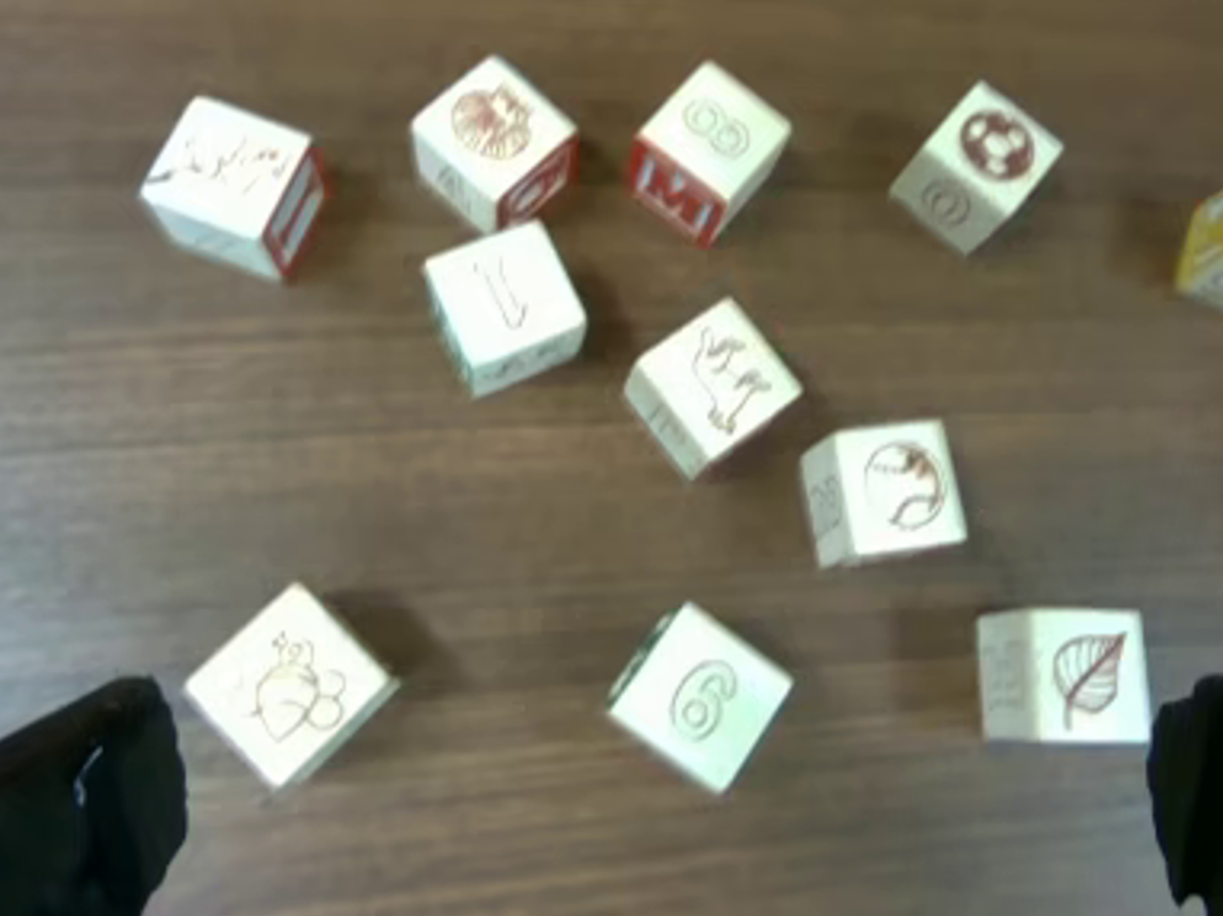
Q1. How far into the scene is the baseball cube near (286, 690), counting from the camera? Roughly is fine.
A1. About 0.22 metres.

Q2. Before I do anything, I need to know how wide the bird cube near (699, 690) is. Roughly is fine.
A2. Approximately 0.03 metres.

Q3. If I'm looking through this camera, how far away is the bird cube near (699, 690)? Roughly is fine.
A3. Somewhere near 0.23 metres.

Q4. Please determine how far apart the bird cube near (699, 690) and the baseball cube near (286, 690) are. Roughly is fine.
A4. About 0.09 metres.

